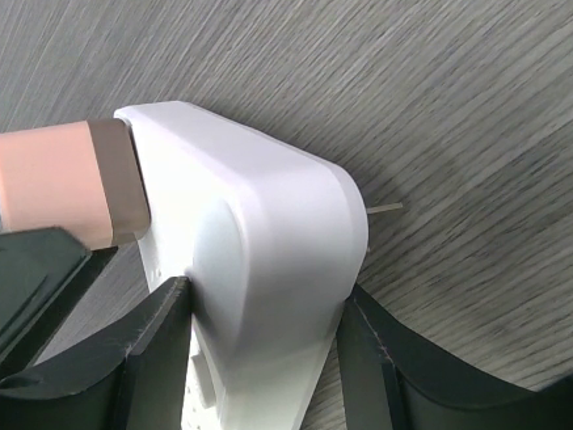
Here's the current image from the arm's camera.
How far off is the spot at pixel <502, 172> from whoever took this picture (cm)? 14.3 cm.
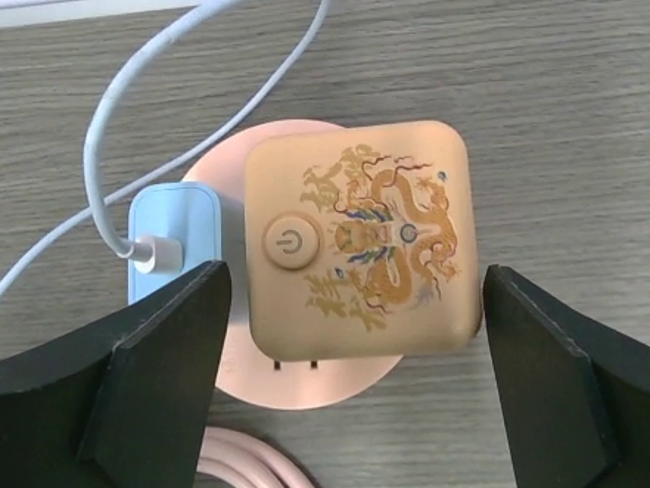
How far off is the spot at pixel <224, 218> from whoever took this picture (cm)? 16.4 cm.
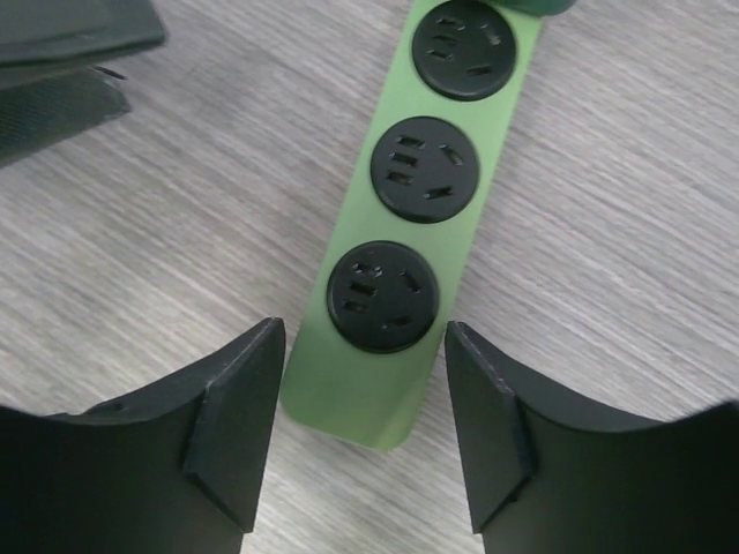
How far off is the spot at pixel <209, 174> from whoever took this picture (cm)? 18.1 cm.
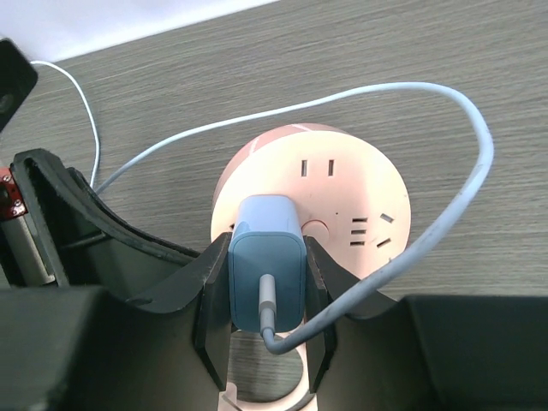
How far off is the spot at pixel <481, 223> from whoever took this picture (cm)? 20.9 cm.
